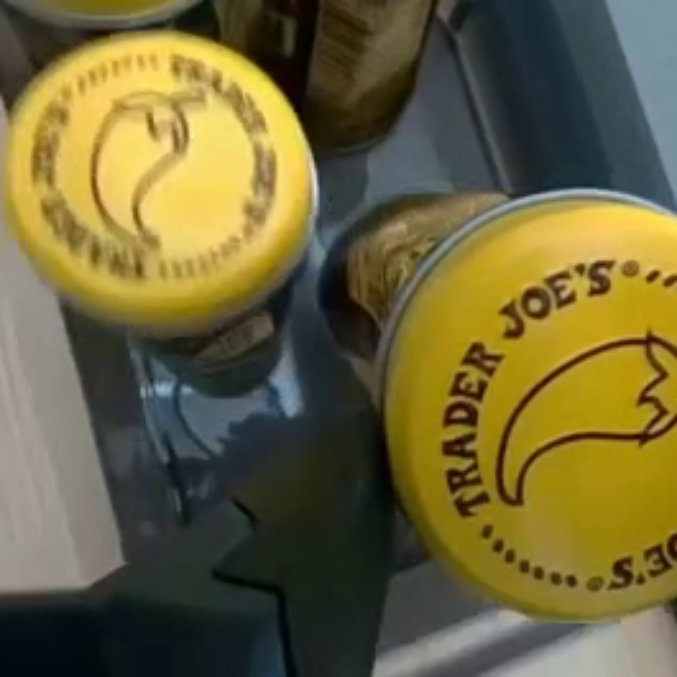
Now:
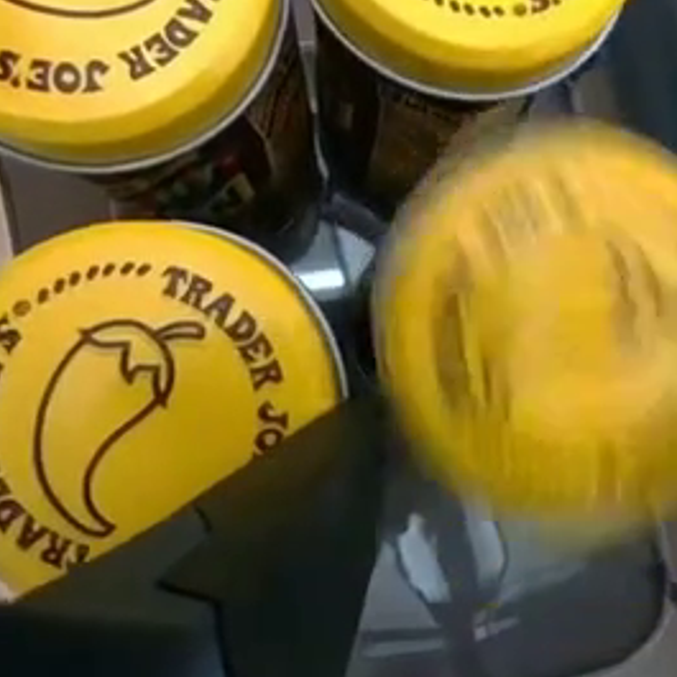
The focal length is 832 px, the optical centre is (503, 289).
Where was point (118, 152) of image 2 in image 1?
[126, 4]
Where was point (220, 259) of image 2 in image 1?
[211, 62]
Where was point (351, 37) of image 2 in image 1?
out of view
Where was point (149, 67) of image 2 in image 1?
out of view
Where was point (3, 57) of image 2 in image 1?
out of view
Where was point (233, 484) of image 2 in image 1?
on the gripper
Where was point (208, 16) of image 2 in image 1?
out of view
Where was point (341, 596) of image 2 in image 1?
on the gripper
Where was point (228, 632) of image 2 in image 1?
on the gripper
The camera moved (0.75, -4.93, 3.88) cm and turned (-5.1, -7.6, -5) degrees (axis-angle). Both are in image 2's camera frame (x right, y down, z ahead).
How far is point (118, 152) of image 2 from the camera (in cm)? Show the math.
Match in image 1: (126, 4)
Lens distortion: small
Without the rotation = (126, 4) rotated by (5.1, 7.6, 5) degrees = (270, -93)
Disparity in y = -93 - 152 = -245 px
Pixels from centre = -93 - 289 = -382 px
Depth = (focal length * move down - pixels from centre * move ahead) / disparity = (832 * (-4.93) - (-382) * 3.88) / (-245) = (-4101.76 - (-1482.16)) / (-245) = -2619.6 / (-245) = 10.7 cm
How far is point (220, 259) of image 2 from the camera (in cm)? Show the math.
Match in image 1: (211, 62)
Lens distortion: small
Without the rotation = (211, 62) rotated by (5.1, 7.6, 5) degrees = (347, -30)
Disparity in y = -30 - 259 = -289 px
Pixels from centre = -30 - 289 = -319 px
Depth = (focal length * move down - pixels from centre * move ahead) / disparity = (832 * (-4.93) - (-319) * 3.88) / (-289) = (-4101.76 - (-1237.72)) / (-289) = -2864.04 / (-289) = 9.9 cm
